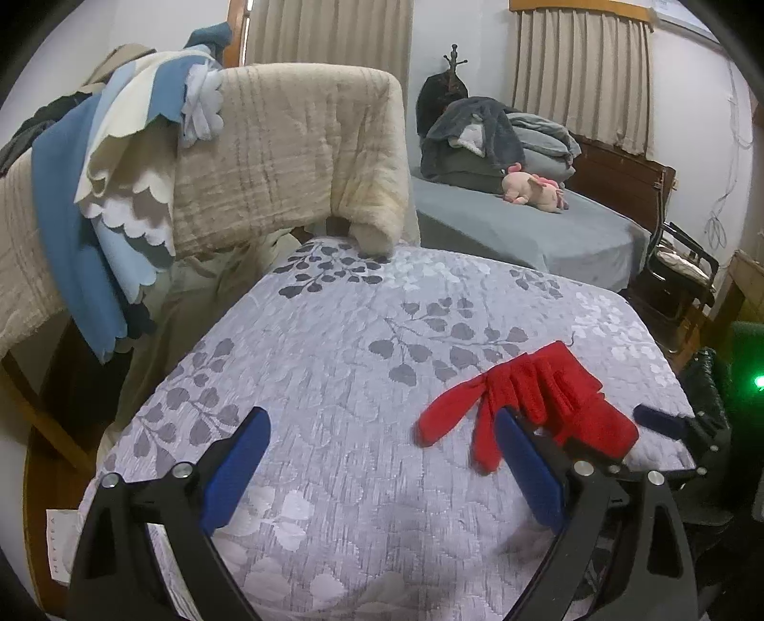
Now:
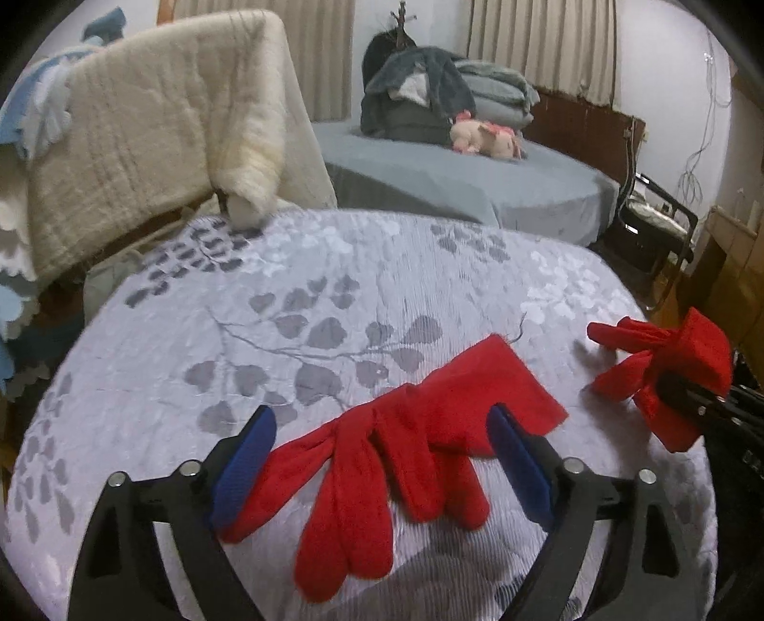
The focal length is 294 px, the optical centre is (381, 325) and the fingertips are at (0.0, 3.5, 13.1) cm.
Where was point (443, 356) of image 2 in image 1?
[530, 350]
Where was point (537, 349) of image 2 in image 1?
[583, 352]
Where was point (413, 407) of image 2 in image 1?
[530, 365]
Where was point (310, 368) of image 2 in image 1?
[457, 349]
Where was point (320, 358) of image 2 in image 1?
[461, 345]
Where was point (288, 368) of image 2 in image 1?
[443, 348]
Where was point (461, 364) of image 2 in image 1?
[542, 352]
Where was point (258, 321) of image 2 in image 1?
[412, 319]
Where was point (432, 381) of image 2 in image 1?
[531, 358]
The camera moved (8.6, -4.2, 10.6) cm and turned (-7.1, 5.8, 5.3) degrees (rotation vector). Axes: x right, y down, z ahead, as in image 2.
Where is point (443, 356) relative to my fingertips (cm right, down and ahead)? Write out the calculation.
In image 1: (530, 350)
Lens distortion: small
With the camera's turn undone = (530, 350) rotated by (7.1, -5.8, -5.3) degrees = (494, 301)
Shift in y = 301 − 356 = -55 px
Pixels from centre = 301 − 325 = -24 px
Depth = (focal length × move down − pixels from centre × move ahead) / shift = (294 × (-4.2) − (-24) × 10.6) / (-55) = (-1234.8 − (-254.4)) / (-55) = -980.4 / (-55) = 17.8 cm
Right of the camera = (x − centre x) × depth / focal length = (443 − 381) × 17.8 / 294 = 3.8 cm
Down from the camera = (y − centre y) × depth / focal length = (356 − 325) × 17.8 / 294 = 1.9 cm
From the fingertips = (right, down, depth) − fingertips = (3.8, 1.9, 17.8) − (0.0, 3.5, 13.1) = (3.8, -1.6, 4.7) cm
Between the fingers? no
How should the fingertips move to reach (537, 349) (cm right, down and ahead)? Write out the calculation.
In image 1: (583, 352)
Lens distortion: large, but it has little effect on this depth
With the camera's turn undone = (583, 352) rotated by (7.1, -5.8, -5.3) degrees = (542, 299)
Shift in y = 299 − 349 = -50 px
Pixels from centre = 299 − 325 = -26 px
Depth = (focal length × move down − pixels from centre × move ahead) / shift = (294 × (-4.2) − (-26) × 10.6) / (-50) = (-1234.8 − (-275.6)) / (-50) = -959.2 / (-50) = 19.2 cm
Right of the camera ≈ 11.4 cm
Down from the camera ≈ 1.7 cm
From the fingertips = (right, down, depth) − fingertips = (11.4, 1.7, 19.2) − (0.0, 3.5, 13.1) = (11.4, -1.8, 6.1) cm
Between the fingers? no
